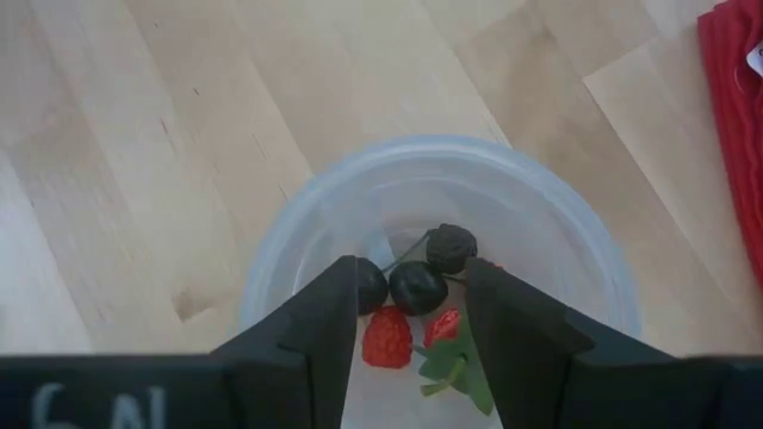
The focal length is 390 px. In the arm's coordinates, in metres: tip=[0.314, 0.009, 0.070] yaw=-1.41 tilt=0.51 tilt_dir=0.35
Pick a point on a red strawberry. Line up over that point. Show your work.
Red strawberry: at (388, 340)
Going straight down, the gripper lands at: (421, 273)
Error right in the picture ≈ -0.013 m
Error up in the picture ≈ -0.026 m
Picture right, in the arm's axes = (cos(yaw), sin(yaw)) = (cos(-1.41), sin(-1.41)) = (0.160, -0.987)
Picture up, in the arm's axes = (-sin(yaw), cos(yaw)) = (0.987, 0.160)
Move = error right × picture right + error up × picture up = -0.013 × (0.160, -0.987) + (-0.026) × (0.987, 0.160) = (-0.028, 0.009) m
Goal = tip + move = (0.314, 0.009) + (-0.028, 0.009) = (0.286, 0.018) m
Distance to move = √((-0.028)² + 0.009²) = 0.029 m
Already lined up (within 0.02 m)? 0.029 ≥ 0.02, so no
